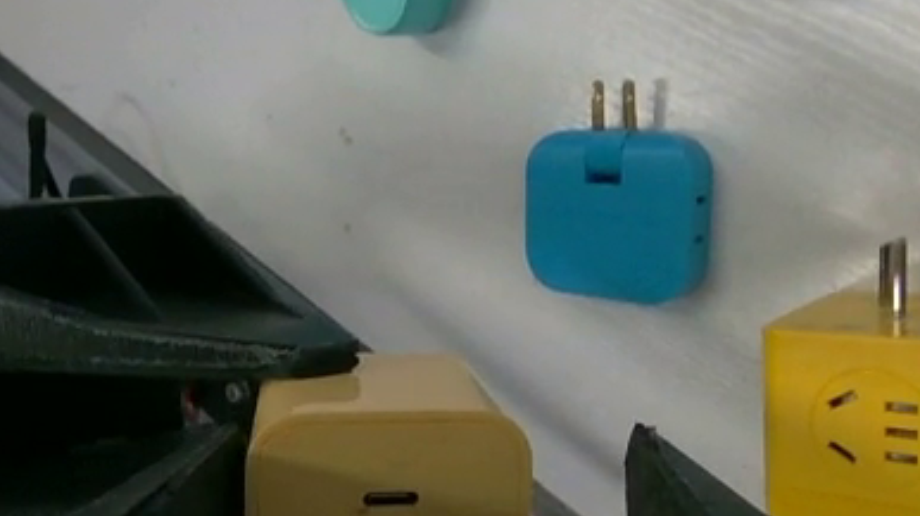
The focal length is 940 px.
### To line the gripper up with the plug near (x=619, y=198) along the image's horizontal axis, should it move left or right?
right

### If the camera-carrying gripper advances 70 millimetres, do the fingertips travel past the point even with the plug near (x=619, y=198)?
No

